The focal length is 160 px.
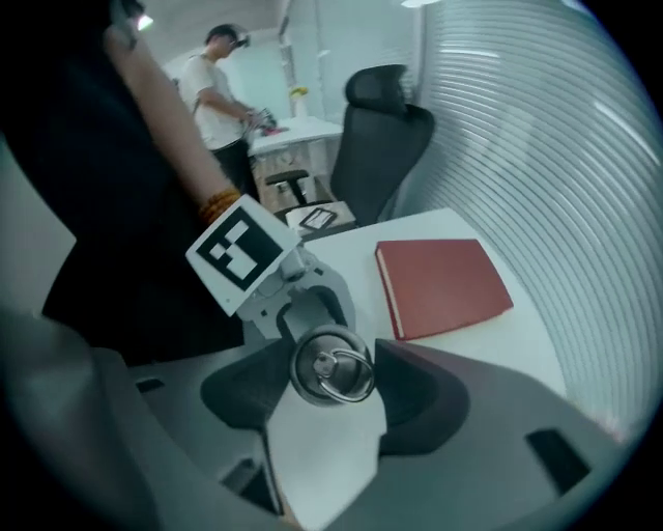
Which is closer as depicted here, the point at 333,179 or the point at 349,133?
the point at 349,133

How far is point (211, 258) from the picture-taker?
0.11 meters

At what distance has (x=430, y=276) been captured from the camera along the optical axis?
241 mm

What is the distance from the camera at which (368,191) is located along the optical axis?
0.59 m

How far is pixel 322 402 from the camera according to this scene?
0.08 m

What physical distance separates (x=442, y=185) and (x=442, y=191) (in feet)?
0.07

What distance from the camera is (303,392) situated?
0.269 feet

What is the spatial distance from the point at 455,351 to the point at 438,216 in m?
0.36

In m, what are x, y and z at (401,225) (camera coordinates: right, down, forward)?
(0.176, -0.098, 0.371)

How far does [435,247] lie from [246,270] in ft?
1.05

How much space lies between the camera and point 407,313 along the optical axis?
0.21 m

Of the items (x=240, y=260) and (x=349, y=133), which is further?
(x=349, y=133)

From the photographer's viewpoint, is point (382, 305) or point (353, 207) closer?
point (382, 305)

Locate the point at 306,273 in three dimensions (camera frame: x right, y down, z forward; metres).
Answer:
(-0.030, 0.011, 0.180)

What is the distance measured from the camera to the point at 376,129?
1.514ft

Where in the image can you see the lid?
(327, 363)

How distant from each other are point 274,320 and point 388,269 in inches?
7.51

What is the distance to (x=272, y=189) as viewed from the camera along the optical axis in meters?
1.97
